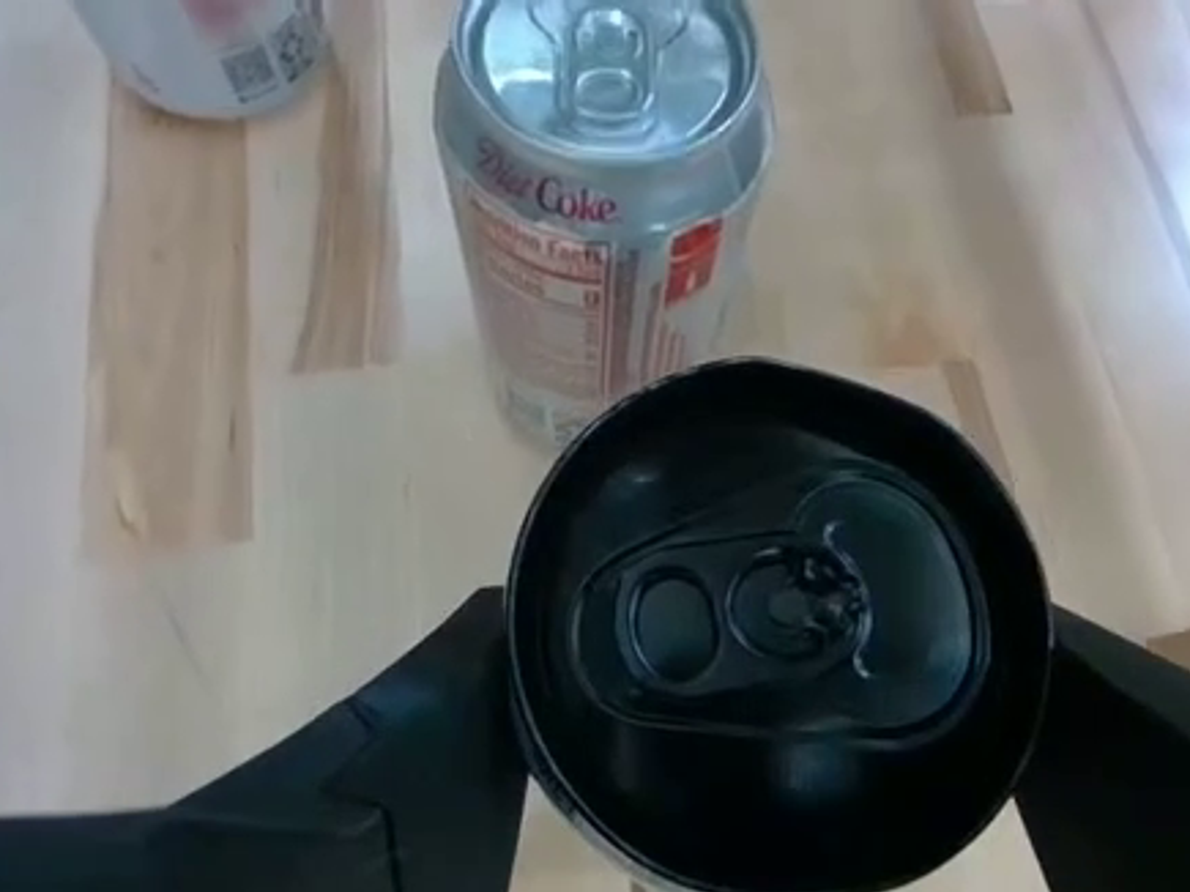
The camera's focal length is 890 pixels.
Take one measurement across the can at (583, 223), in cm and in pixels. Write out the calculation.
Physical span ~ 5.7 cm
Edge pixels: (458, 223), (748, 223)
Apparent span = 748 - 458 = 290 px
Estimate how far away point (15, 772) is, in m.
0.212
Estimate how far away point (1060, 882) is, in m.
0.089
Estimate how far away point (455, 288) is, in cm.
27.1
